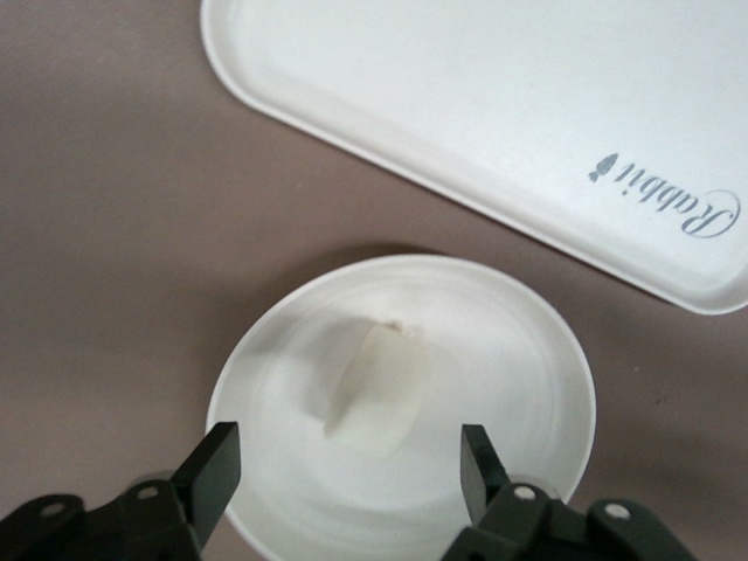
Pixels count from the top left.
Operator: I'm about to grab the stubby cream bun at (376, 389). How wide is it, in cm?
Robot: Approximately 4.0 centimeters
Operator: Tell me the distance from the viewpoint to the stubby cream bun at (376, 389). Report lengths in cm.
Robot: Approximately 20.7 centimeters
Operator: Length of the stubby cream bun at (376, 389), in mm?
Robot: Approximately 61 millimeters
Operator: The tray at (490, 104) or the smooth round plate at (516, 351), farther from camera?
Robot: The smooth round plate
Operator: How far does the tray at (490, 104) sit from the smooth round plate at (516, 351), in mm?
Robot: Approximately 123 millimeters
